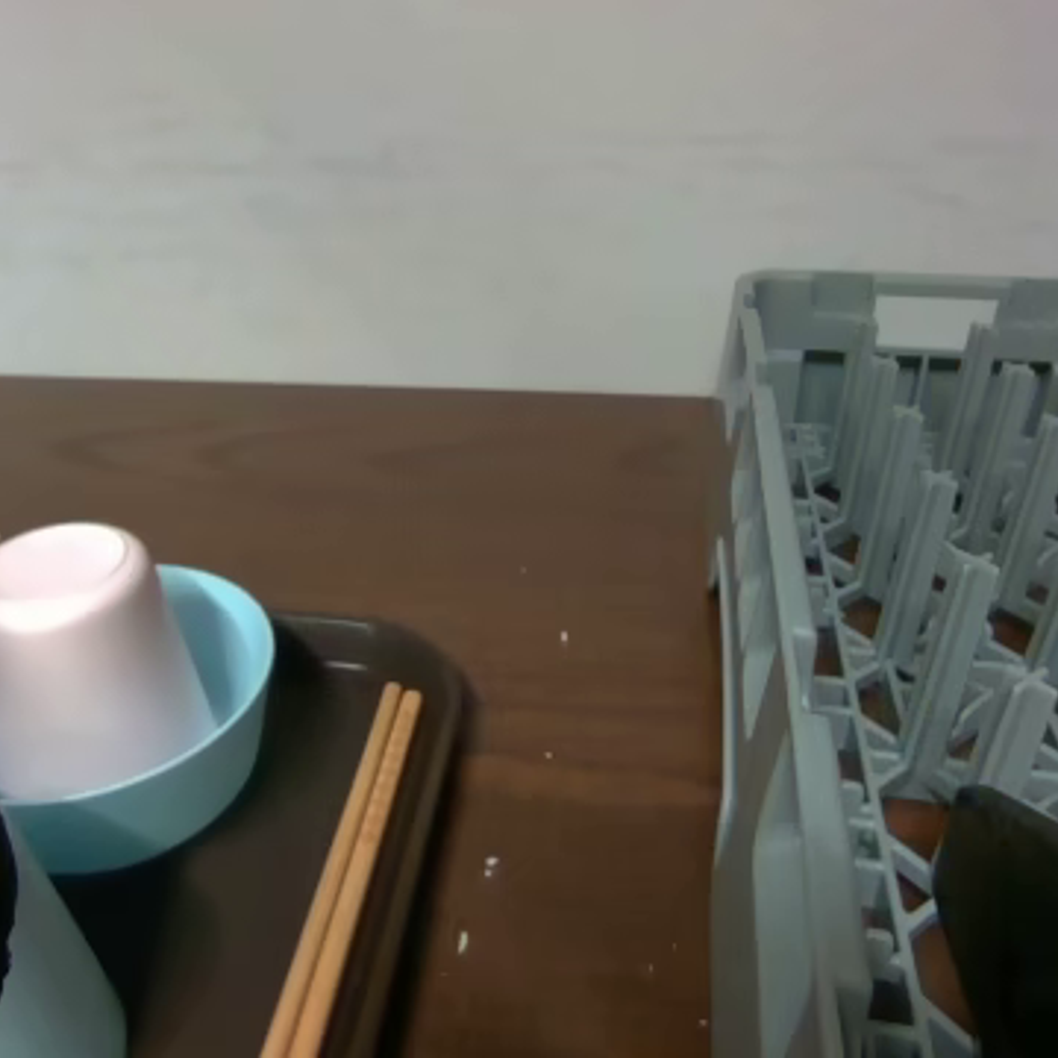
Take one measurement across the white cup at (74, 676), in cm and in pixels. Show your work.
Real size ≈ 8.2 cm
Opposite edges: (23, 533), (112, 782)
Size in the image = √((112 - 23)² + (782 - 533)²) = 264 px
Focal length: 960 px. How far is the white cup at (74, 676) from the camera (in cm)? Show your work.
Depth = focal length × real size / size in the image = 960 × 8.2 / 264 = 29.8 cm
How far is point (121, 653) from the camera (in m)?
0.282
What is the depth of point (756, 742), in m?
0.243
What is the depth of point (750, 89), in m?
0.509
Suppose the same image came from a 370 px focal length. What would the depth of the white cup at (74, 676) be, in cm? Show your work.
Depth = focal length × real size / size in the image = 370 × 8.2 / 264 = 11.5 cm
